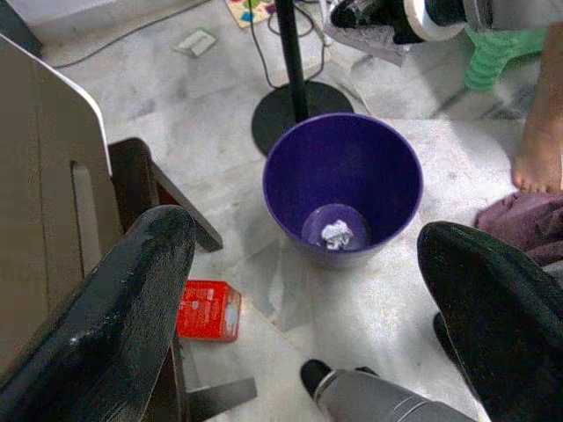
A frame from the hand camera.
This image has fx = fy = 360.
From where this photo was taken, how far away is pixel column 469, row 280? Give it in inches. 3.1 inches, roughly.
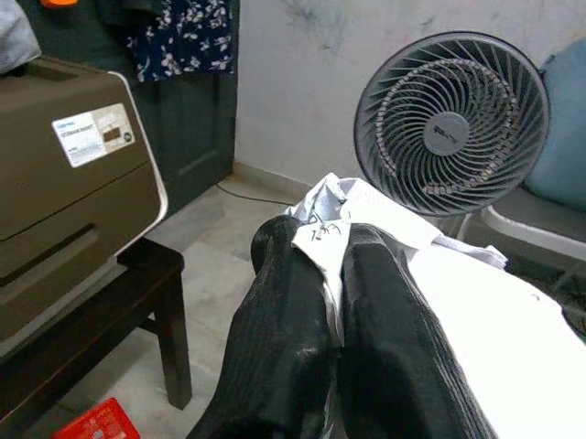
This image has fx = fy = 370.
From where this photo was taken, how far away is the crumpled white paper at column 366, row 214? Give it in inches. 3.7 inches, roughly.
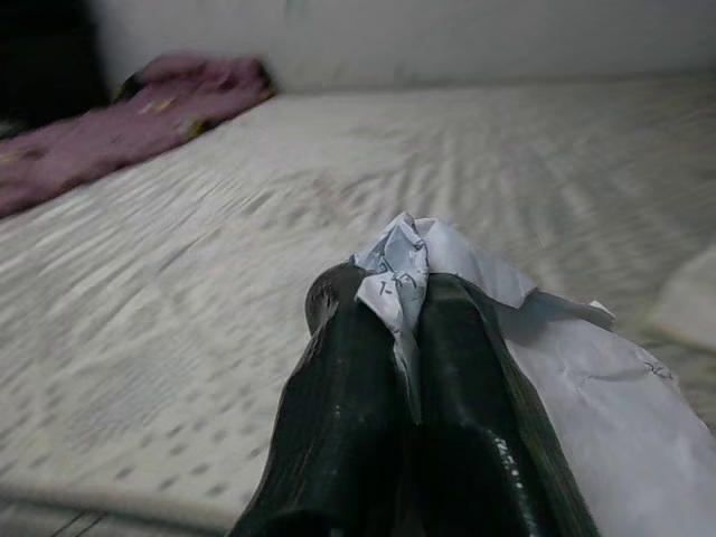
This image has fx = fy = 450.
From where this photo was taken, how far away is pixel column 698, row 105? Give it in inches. 35.8 inches, roughly.
